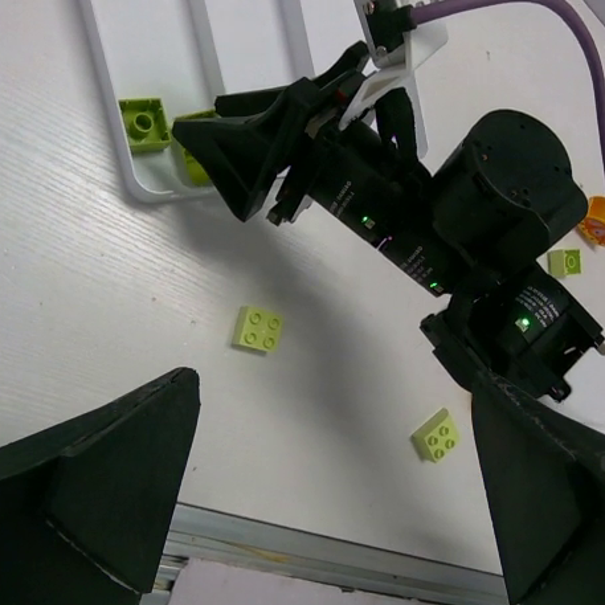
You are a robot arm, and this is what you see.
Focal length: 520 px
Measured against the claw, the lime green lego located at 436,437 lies right.
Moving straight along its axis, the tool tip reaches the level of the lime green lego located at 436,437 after 15.5 cm.
